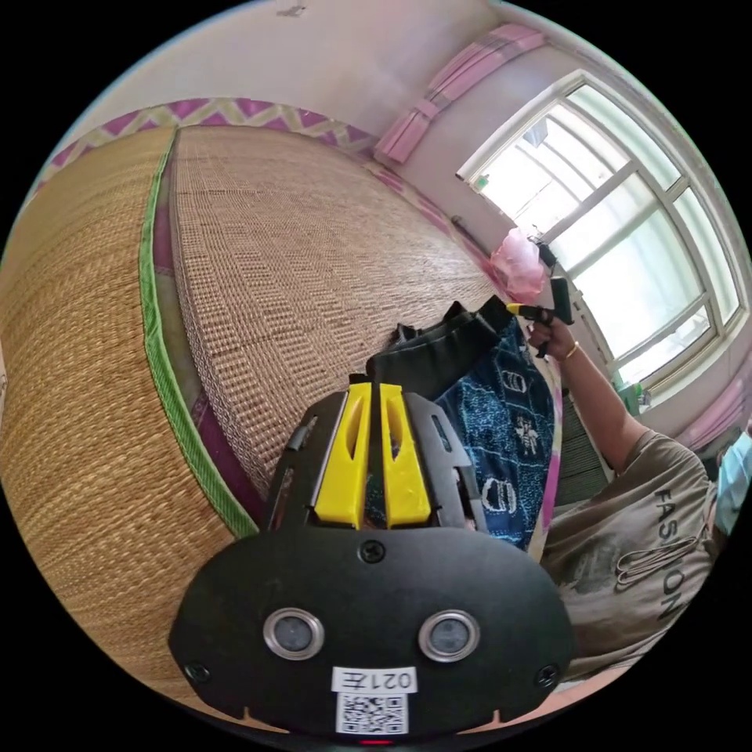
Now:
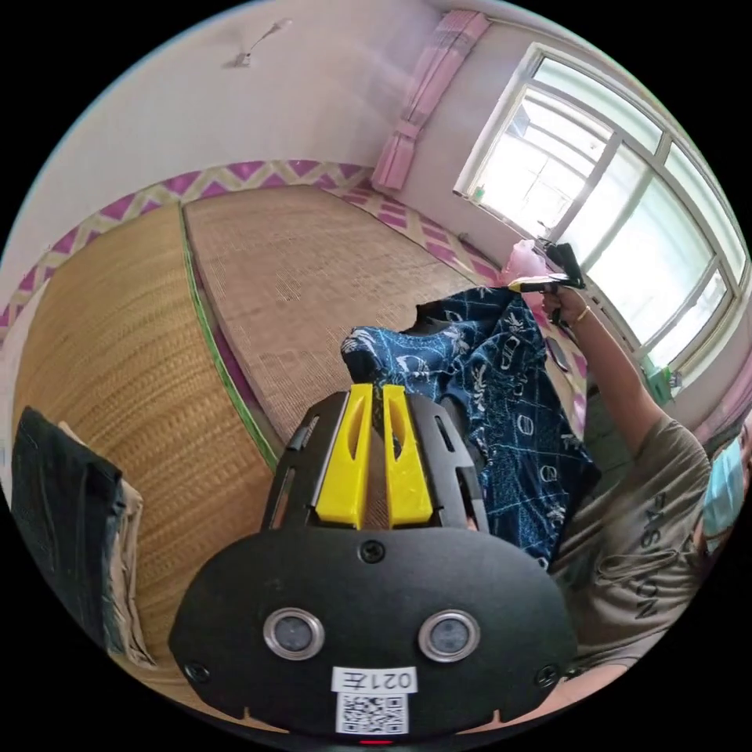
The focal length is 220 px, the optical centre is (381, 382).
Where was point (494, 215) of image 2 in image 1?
[492, 206]
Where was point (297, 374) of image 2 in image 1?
[251, 247]
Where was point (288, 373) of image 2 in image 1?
[240, 244]
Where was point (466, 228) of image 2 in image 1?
[461, 212]
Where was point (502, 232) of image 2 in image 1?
[497, 222]
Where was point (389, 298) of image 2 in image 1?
[380, 227]
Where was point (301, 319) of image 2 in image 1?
[275, 209]
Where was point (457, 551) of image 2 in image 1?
on the gripper
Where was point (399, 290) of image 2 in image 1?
[390, 226]
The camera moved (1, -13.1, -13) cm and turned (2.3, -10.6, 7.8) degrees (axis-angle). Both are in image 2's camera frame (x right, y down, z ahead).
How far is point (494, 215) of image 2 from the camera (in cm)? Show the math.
Match in image 1: (492, 206)
Lens distortion: too large to triangulate
Depth by eye ≈ 118.0 cm
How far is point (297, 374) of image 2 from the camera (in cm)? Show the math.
Match in image 1: (251, 247)
Lens distortion: too large to triangulate
Depth by eye ≈ 39.3 cm
